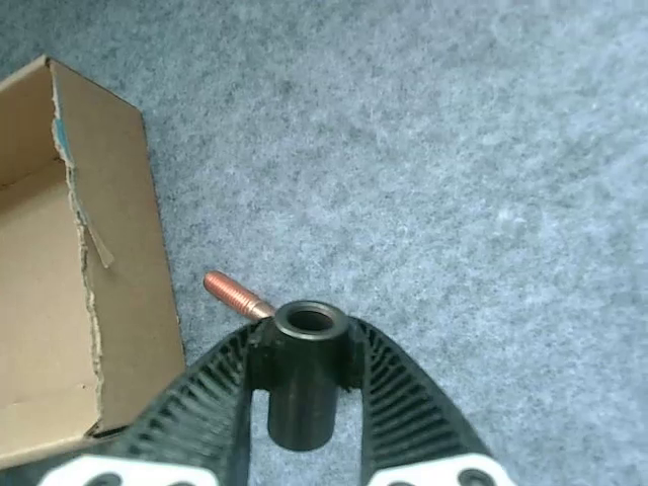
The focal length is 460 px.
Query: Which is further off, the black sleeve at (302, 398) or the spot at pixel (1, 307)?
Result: spot at pixel (1, 307)
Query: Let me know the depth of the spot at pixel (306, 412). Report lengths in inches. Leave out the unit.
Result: 4.5
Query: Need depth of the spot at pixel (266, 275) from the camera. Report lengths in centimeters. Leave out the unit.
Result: 19.0
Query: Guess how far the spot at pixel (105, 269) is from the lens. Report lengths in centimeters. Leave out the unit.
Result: 17.1
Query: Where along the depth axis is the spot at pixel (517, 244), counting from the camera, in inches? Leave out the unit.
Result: 6.1
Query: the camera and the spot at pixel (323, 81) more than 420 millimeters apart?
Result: No.
